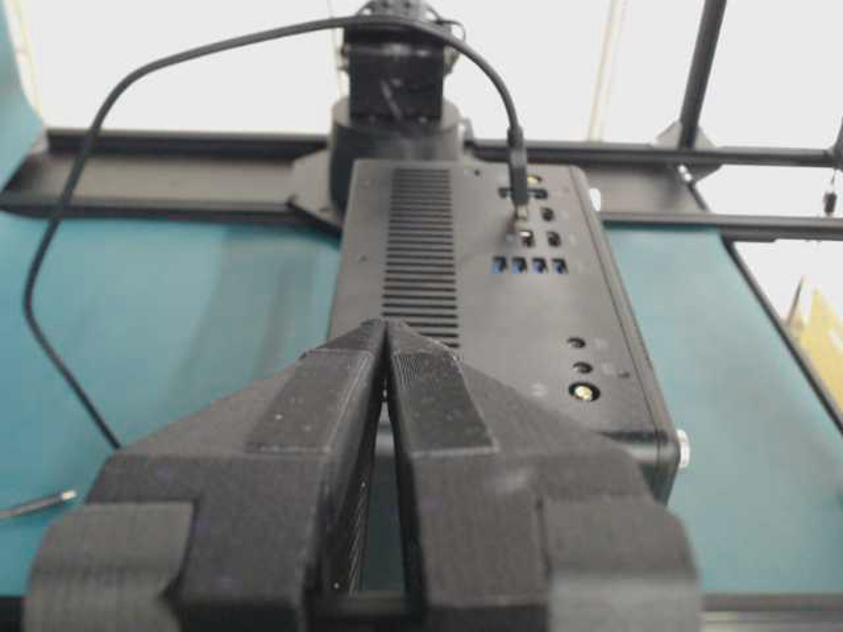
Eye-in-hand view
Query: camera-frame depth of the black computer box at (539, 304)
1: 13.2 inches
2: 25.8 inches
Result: 1
